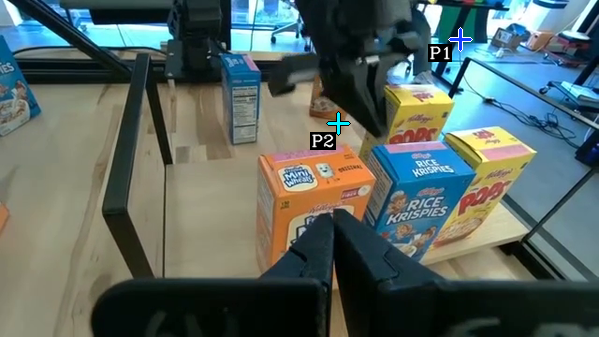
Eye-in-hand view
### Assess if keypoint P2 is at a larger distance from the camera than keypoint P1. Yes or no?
No.

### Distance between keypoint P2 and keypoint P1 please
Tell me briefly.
About 420.5 cm.

